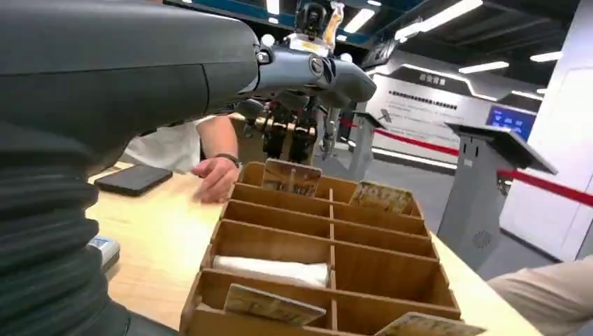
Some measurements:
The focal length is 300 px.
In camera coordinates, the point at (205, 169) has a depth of 51.3 centimetres.
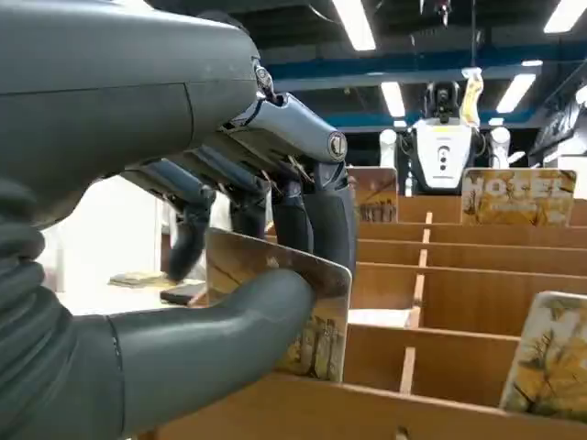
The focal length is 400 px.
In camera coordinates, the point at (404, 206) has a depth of 23.1 centimetres.
